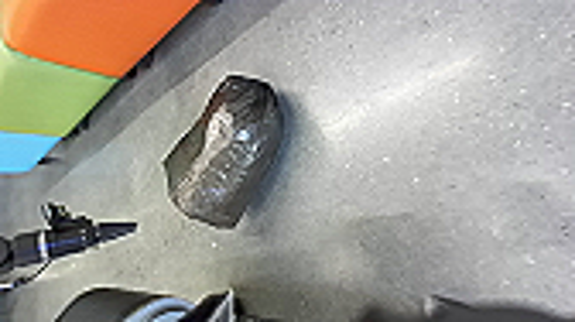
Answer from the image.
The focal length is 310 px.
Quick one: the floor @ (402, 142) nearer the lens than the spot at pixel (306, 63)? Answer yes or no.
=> yes
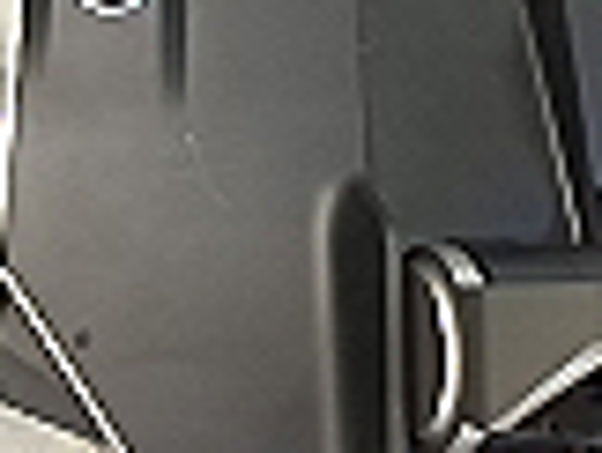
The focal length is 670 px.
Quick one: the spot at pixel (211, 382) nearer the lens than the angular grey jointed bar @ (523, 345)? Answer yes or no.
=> no
